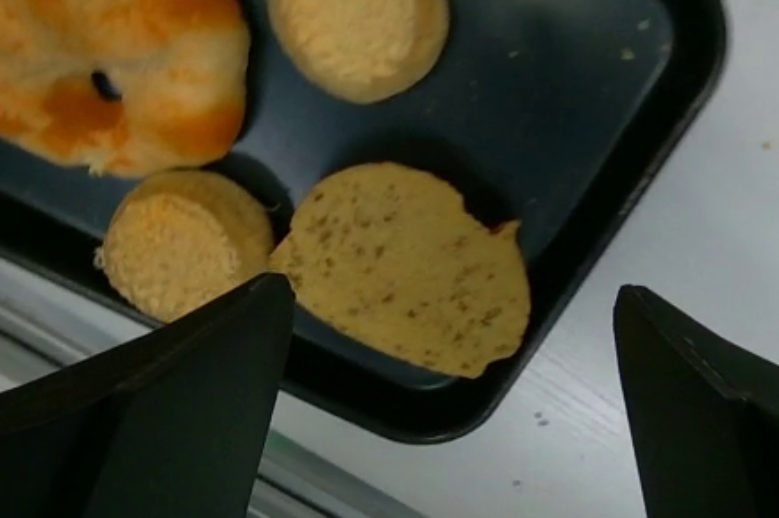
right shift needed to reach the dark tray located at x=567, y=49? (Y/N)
Y

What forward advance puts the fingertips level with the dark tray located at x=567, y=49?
15.0cm

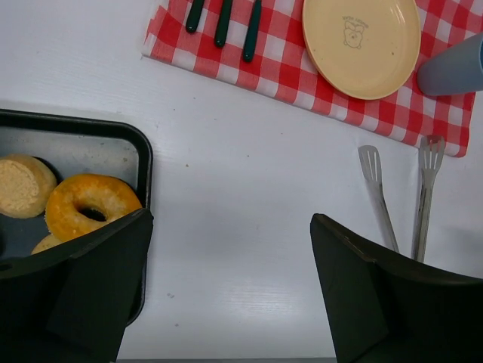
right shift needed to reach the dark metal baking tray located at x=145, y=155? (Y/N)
N

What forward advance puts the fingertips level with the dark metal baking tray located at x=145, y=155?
16.1cm

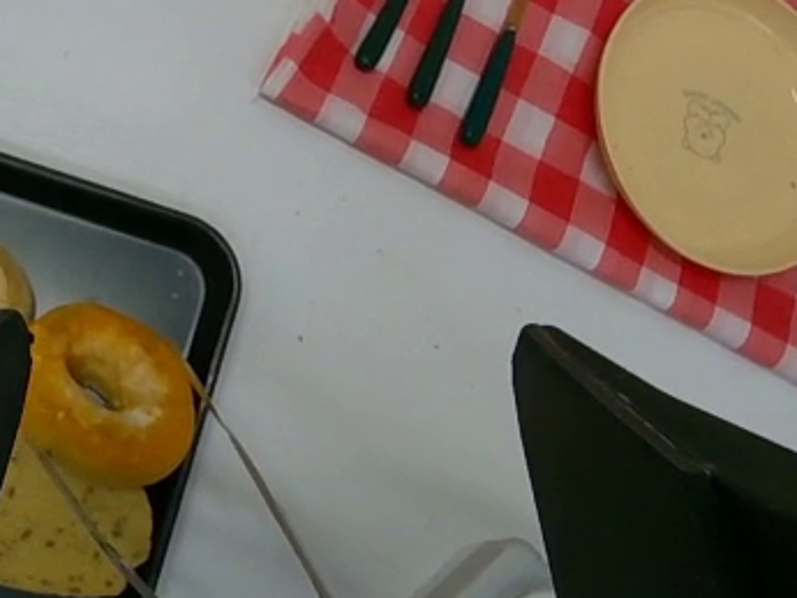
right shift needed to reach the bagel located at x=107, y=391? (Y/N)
N

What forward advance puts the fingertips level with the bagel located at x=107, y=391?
14.2cm

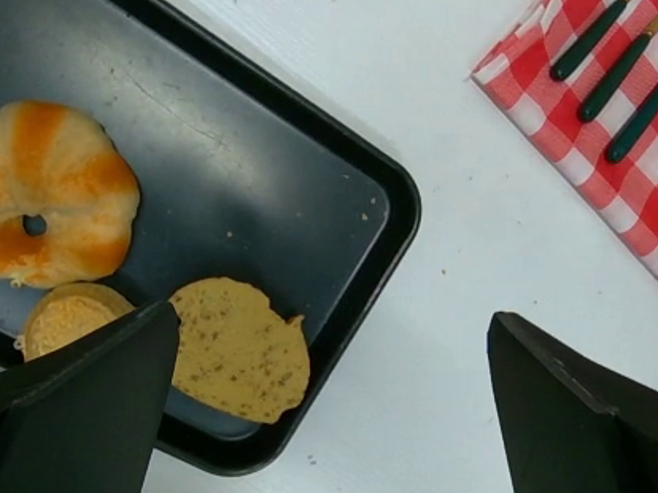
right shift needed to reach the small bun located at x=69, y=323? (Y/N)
N

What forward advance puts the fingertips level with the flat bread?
12.3cm

